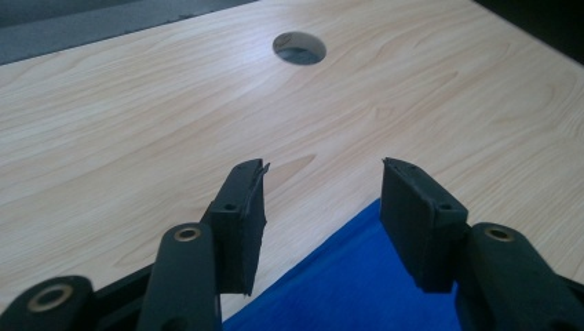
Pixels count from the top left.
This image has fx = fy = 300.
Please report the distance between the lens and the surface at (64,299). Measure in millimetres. 52
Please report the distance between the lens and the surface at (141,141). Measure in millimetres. 199
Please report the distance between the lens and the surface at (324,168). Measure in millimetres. 203
